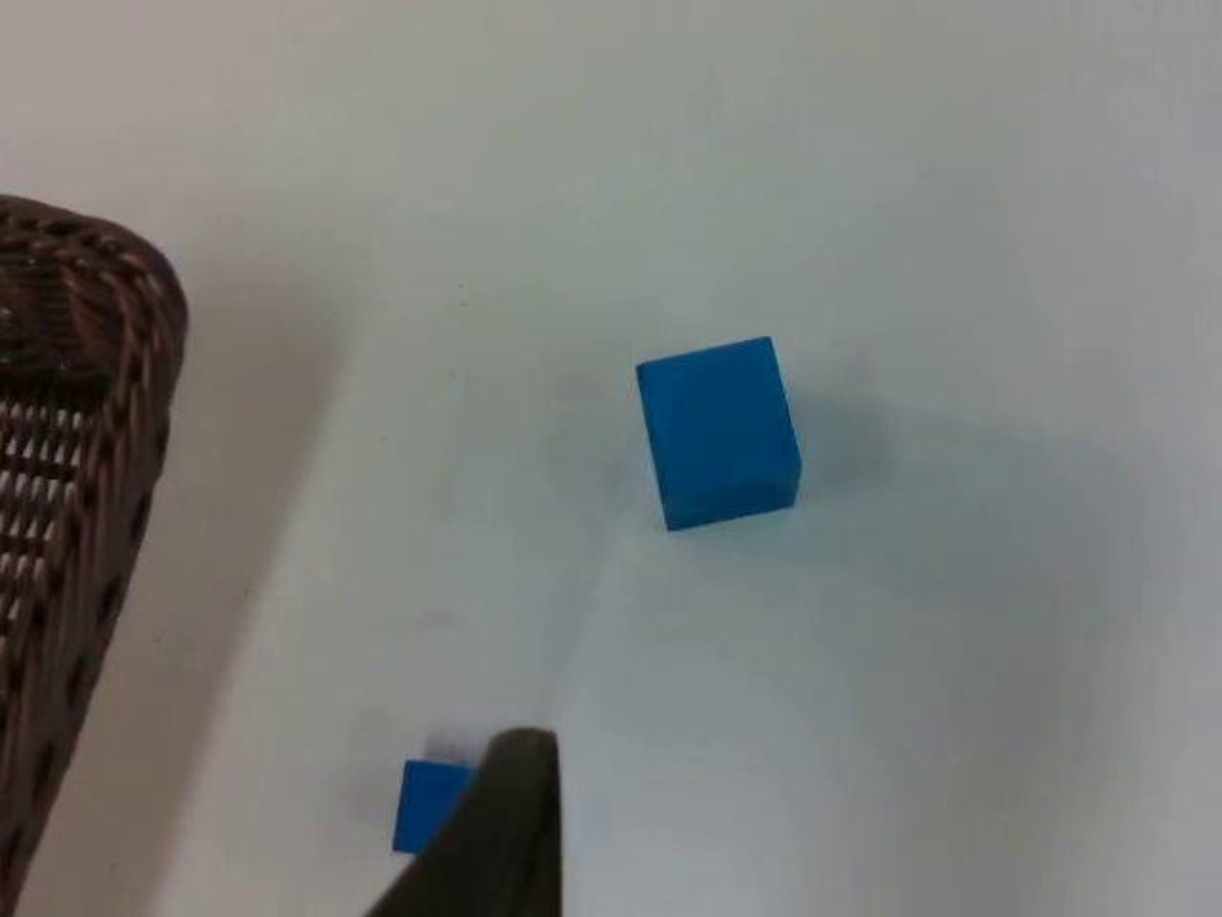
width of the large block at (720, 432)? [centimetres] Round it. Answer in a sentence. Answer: The width of the large block at (720, 432) is 5 cm.
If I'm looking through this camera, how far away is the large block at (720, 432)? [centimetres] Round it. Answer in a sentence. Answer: The z-distance from the camera to the large block at (720, 432) is 40 cm.
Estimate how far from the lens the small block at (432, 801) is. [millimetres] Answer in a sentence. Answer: The small block at (432, 801) sits 391 mm from the camera.
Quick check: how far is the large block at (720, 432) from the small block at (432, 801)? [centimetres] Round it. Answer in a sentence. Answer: Measured in 3D, the distance from the large block at (720, 432) to the small block at (432, 801) is 16 cm.
